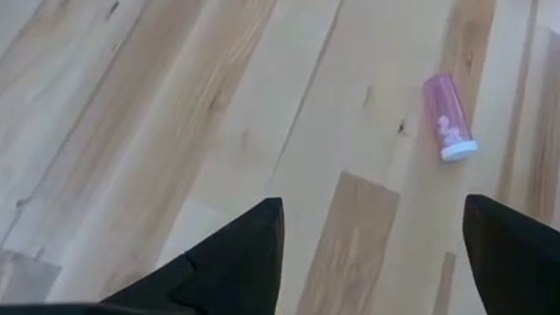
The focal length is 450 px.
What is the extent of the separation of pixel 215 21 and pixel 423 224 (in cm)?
20.5

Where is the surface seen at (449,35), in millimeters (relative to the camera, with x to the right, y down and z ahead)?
(143, -103, 362)

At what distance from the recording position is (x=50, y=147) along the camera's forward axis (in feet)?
0.900

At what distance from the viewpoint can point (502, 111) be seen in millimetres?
352

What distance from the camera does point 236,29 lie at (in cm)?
32.1

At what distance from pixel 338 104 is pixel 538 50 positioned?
210 millimetres

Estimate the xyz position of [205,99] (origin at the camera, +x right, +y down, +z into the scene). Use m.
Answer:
(-0.048, -0.039, 0.302)

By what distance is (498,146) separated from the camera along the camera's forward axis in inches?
13.47

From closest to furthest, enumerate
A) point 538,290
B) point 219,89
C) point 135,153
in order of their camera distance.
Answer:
point 538,290 < point 135,153 < point 219,89

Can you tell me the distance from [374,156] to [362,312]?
106 mm

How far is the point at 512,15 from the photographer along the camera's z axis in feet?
1.261

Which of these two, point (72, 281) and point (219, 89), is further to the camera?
point (219, 89)

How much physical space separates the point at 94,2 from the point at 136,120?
8.6cm

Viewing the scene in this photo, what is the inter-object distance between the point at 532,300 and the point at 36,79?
0.290 metres

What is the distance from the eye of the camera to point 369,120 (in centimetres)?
32.4

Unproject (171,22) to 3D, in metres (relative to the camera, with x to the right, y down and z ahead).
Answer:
(-0.073, -0.092, 0.311)

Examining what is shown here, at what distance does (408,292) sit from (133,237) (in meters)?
0.176

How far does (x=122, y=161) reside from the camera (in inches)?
11.05

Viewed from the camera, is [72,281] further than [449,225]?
No

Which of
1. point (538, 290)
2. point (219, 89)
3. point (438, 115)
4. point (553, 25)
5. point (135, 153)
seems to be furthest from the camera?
point (553, 25)

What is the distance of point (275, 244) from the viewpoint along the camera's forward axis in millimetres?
94

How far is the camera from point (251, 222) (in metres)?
0.091

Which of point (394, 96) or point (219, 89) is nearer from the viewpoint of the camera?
point (219, 89)
